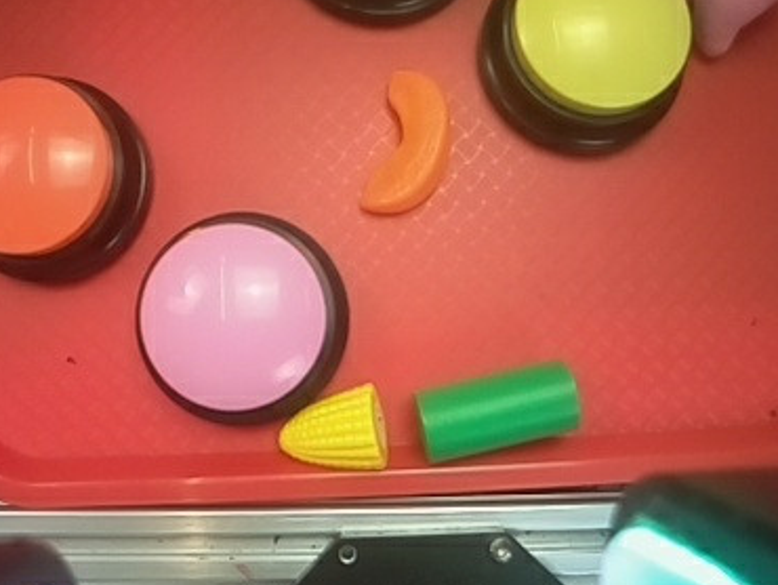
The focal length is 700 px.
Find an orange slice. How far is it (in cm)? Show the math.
Position in the image: (408, 142)
Edges: (397, 213), (428, 78)
Size in the image = sqrt((428 - 397)**2 + (213 - 78)**2) = 139 px
Actual size ~ 6.0 cm
Depth = focal length * actual size / size in the image = 700 * 6.0 / 139 = 30.2 cm
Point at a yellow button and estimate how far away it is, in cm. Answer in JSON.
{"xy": [600, 26], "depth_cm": 26.4}
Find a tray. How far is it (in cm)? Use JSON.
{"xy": [770, 348], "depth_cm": 29.7}
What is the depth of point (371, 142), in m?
0.296
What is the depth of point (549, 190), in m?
0.296
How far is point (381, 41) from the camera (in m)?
0.298
